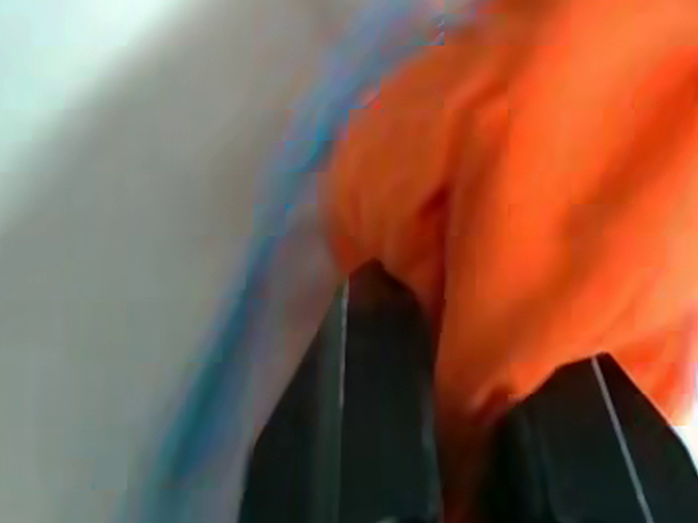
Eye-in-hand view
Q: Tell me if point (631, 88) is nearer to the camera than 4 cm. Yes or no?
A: No
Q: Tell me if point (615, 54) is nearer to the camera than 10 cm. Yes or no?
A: Yes
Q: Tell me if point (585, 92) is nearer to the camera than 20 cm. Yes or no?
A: Yes
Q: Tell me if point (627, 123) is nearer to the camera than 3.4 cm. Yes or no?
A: No
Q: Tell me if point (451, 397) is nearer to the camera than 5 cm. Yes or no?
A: No
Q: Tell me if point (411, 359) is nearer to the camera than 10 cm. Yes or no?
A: Yes
